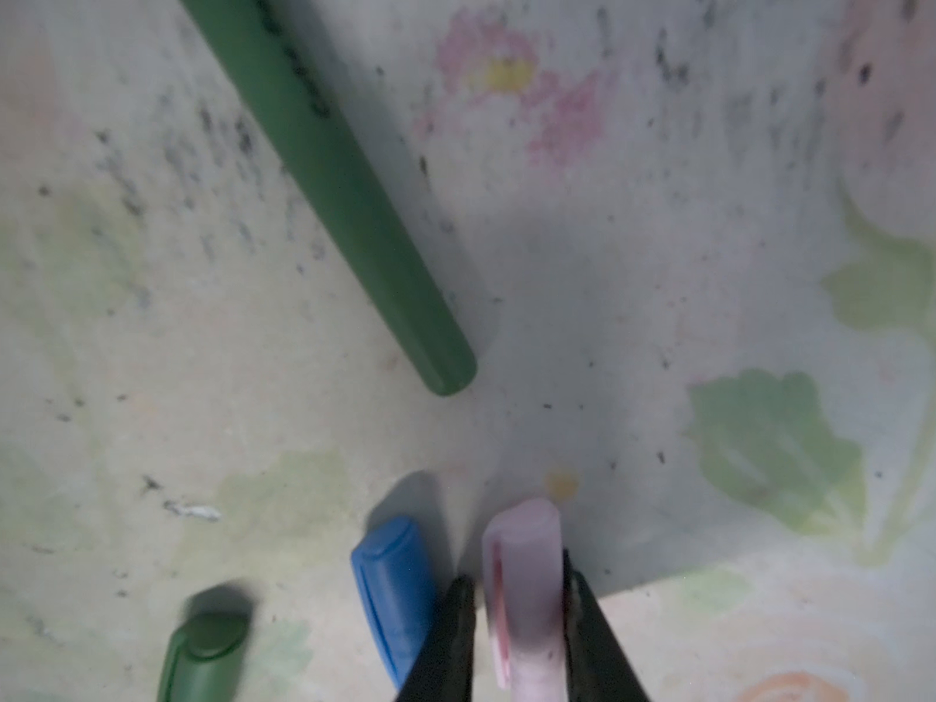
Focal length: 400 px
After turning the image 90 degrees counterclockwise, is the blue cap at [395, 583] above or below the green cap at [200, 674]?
above
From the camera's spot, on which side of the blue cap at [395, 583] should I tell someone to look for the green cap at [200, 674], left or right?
left
